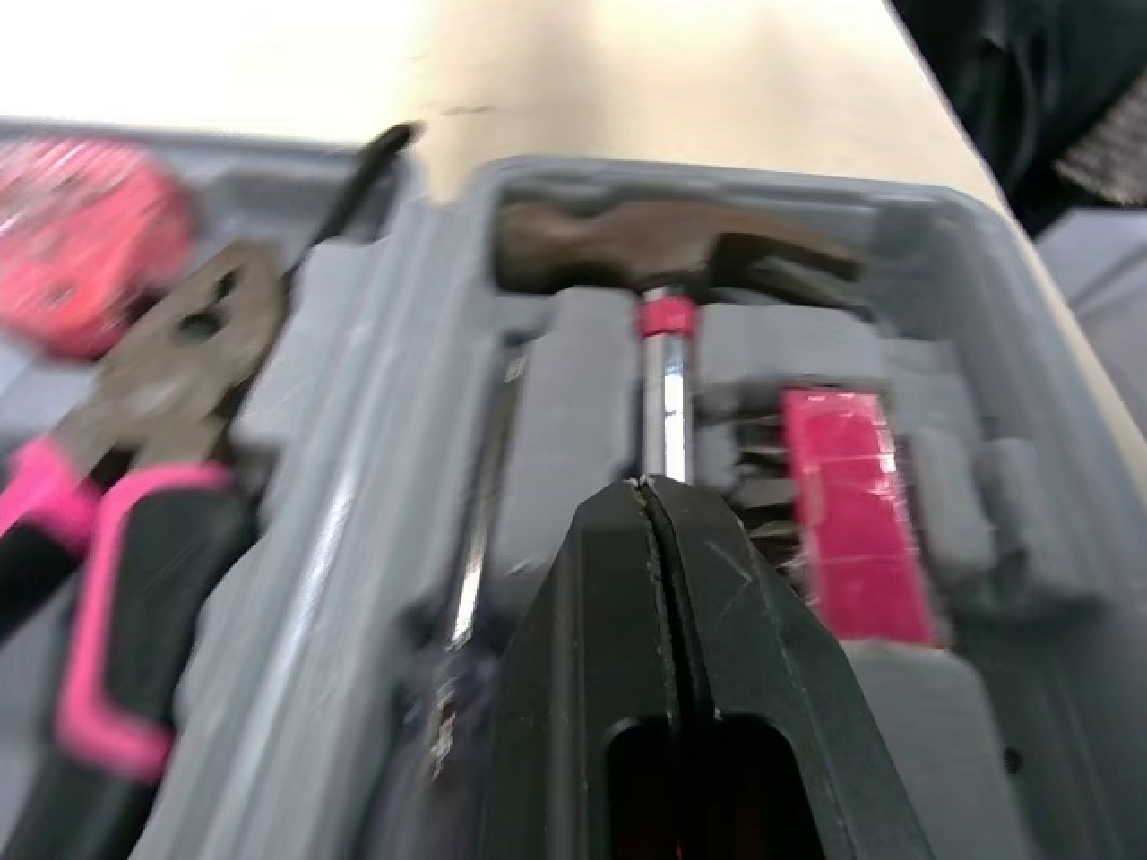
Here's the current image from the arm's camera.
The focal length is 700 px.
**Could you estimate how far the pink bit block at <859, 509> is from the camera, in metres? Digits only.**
0.108

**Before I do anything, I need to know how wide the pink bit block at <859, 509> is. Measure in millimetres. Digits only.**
18

